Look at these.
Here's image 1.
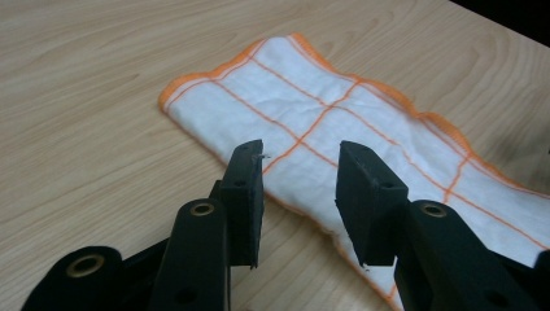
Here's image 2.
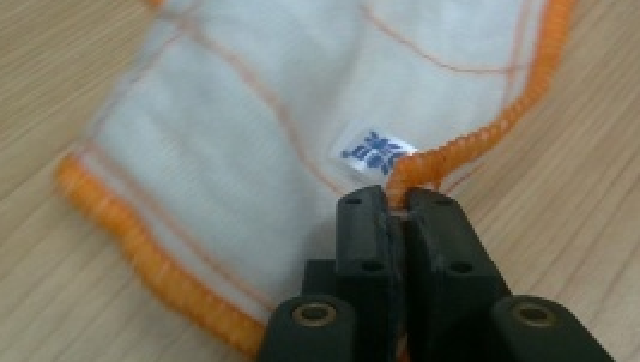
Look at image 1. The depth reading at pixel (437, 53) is 287 mm.
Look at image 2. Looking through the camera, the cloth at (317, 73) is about 125 mm away.
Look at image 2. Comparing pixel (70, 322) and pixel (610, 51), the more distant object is pixel (610, 51).
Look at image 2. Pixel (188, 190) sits 104 mm from the camera.
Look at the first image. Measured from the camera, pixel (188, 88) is 190 mm away.
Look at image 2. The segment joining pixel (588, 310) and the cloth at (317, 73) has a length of 79 mm.
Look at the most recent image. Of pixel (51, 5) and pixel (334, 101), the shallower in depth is pixel (334, 101).
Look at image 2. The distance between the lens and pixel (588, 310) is 103 mm.
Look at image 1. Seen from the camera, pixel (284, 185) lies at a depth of 152 mm.
